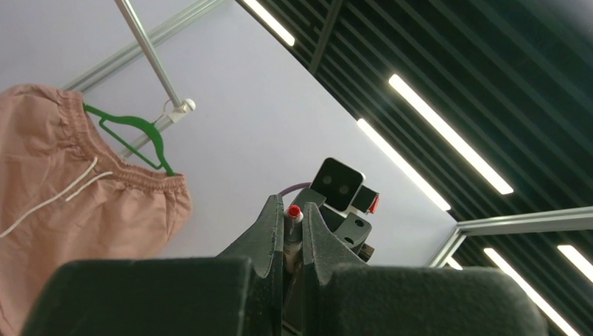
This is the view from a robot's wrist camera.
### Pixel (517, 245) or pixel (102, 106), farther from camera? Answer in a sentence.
Pixel (517, 245) is more distant.

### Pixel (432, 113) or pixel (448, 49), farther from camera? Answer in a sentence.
Pixel (432, 113) is more distant.

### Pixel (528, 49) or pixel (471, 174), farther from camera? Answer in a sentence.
Pixel (471, 174) is more distant.

